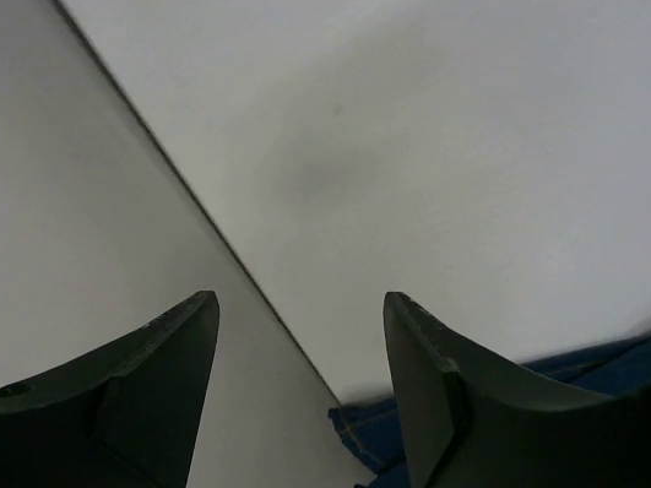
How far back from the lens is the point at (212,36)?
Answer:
20.4 centimetres.
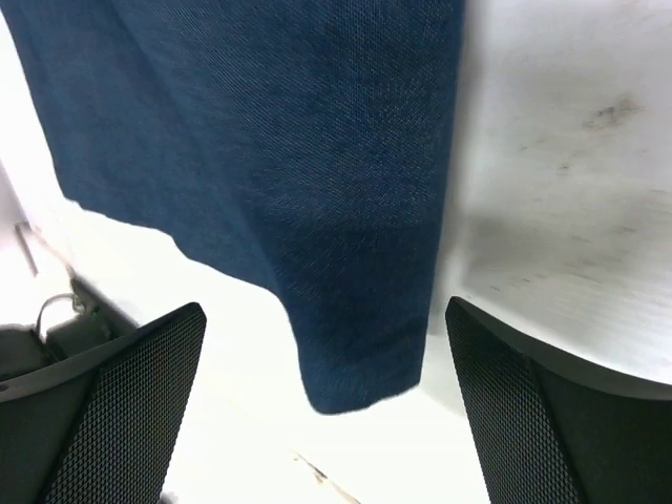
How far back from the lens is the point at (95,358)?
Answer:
9.3 centimetres.
